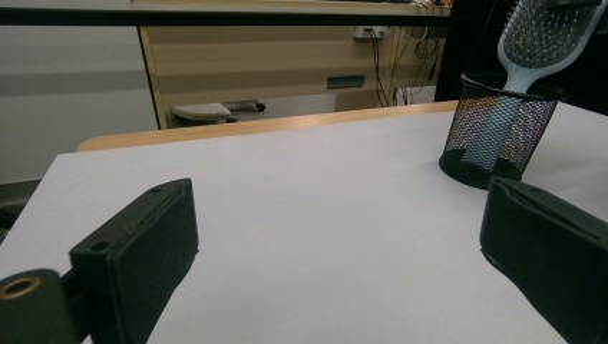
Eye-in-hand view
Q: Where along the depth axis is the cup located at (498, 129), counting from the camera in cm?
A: 28.7 cm
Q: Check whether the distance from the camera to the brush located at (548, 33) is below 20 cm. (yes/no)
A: no
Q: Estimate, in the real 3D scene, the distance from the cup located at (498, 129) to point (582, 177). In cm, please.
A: 14.6 cm
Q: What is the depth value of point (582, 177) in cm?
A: 34.2 cm
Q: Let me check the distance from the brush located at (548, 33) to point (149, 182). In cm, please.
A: 40.4 cm
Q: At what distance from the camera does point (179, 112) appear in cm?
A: 181.6 cm
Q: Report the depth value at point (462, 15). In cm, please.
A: 136.1 cm
